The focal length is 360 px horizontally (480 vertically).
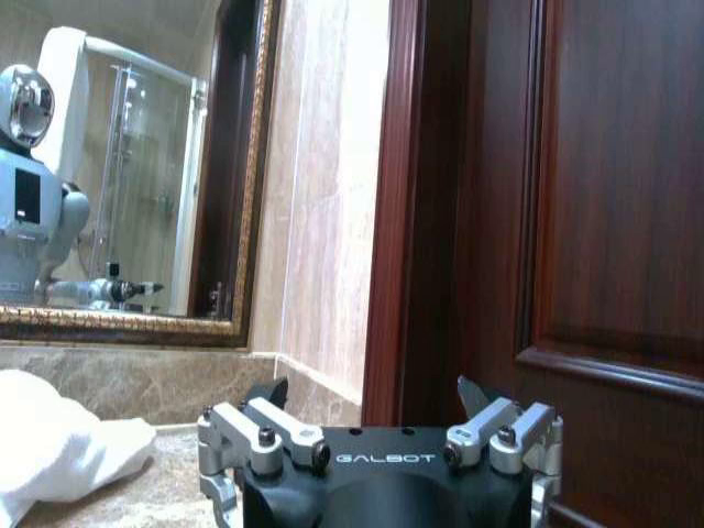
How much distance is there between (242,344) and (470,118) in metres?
0.60

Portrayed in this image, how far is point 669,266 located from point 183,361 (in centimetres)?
77.7

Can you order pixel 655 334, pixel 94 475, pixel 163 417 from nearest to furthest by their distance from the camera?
pixel 655 334 → pixel 94 475 → pixel 163 417

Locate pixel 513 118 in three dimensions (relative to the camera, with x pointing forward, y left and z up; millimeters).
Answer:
(511, -227, 163)

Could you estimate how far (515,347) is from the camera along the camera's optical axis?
1.518 feet

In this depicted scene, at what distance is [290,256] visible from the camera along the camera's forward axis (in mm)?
823

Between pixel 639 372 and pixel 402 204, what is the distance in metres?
0.31

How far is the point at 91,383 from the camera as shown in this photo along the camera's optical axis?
25.68 inches

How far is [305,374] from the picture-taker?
0.66 m

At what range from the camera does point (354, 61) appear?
706 millimetres

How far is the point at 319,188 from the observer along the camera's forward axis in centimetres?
75.7

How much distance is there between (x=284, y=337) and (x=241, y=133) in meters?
0.40

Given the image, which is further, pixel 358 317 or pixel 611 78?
pixel 358 317

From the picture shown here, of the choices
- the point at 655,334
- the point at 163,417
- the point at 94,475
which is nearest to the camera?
the point at 655,334

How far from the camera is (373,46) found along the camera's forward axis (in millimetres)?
658

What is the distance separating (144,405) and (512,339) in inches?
26.27

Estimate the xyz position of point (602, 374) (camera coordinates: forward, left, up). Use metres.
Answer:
(0.381, -0.265, -0.085)

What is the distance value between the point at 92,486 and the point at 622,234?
672 mm

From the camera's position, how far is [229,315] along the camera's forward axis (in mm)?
796

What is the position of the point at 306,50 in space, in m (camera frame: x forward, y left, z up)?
(0.910, 0.125, 0.420)

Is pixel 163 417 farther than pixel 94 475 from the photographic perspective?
Yes

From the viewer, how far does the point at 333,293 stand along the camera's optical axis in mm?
653

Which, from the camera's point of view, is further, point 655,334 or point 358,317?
point 358,317
